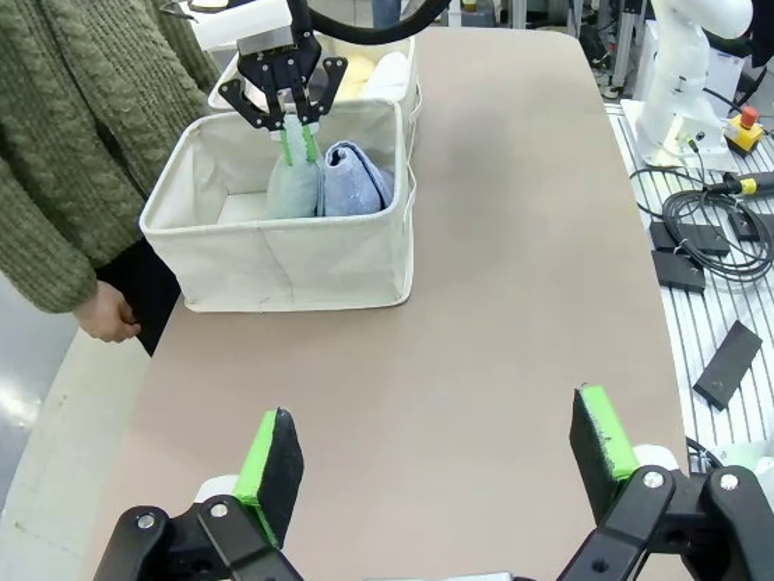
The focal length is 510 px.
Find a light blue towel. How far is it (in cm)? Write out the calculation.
Location: (359, 187)
Edge pixels: (356, 145), (356, 214)
Apparent span = 214 - 145 = 69 px
True span ≈ 6.8 cm
Distance = focal length × true span / apparent span = 510 × 6.8 / 69 = 50.3 cm
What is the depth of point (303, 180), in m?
0.51
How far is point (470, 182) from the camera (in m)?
0.70
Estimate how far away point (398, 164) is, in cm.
51.8
